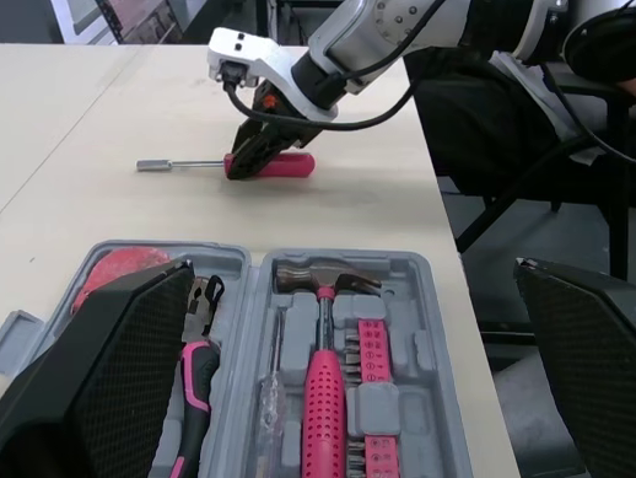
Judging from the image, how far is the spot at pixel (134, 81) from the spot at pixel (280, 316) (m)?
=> 0.474 m
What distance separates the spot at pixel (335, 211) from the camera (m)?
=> 0.421 m
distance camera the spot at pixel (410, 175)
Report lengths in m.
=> 0.465 m
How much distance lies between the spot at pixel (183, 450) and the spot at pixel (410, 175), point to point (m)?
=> 0.318 m
